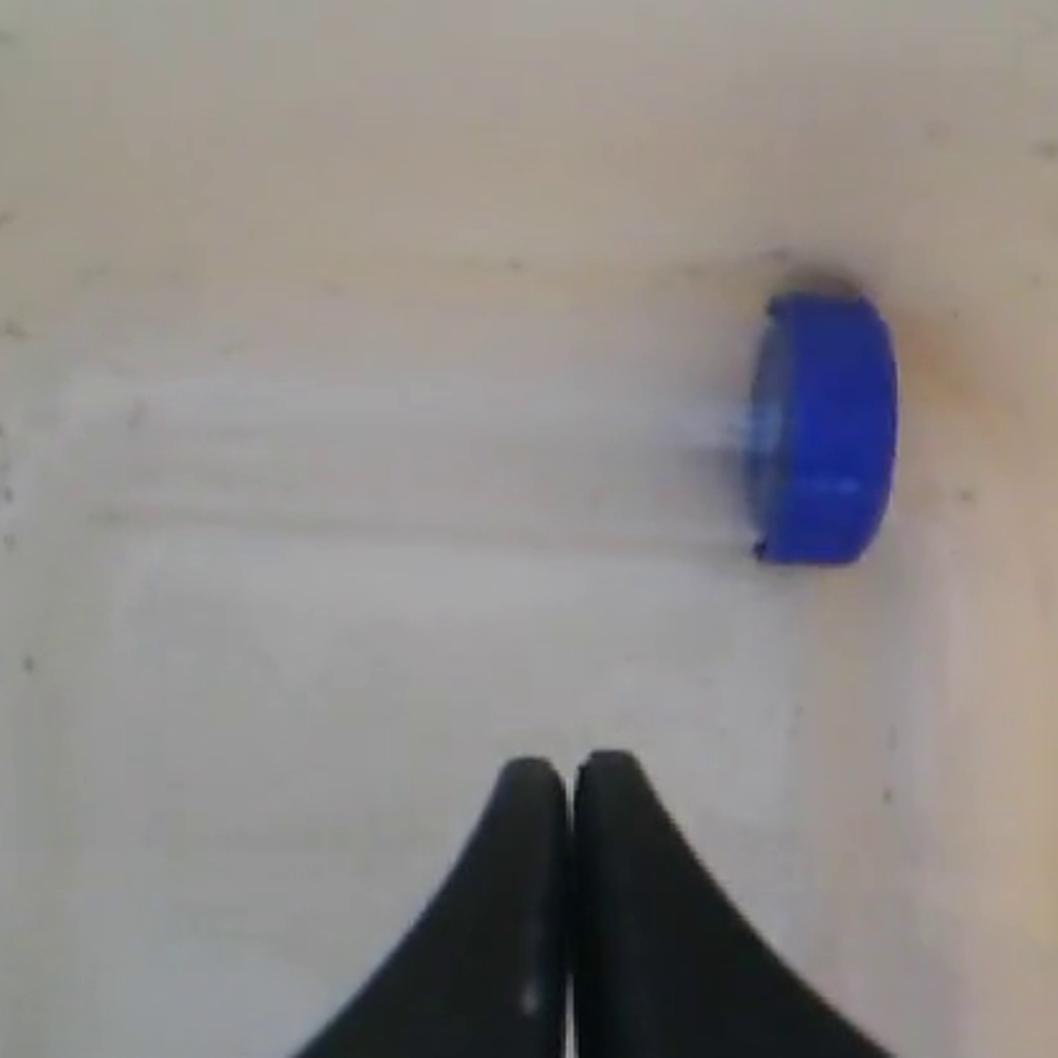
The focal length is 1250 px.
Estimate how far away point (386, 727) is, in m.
0.173
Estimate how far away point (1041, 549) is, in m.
0.181
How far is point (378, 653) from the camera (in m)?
0.173
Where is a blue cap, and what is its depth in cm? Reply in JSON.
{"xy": [819, 457], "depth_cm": 16.0}
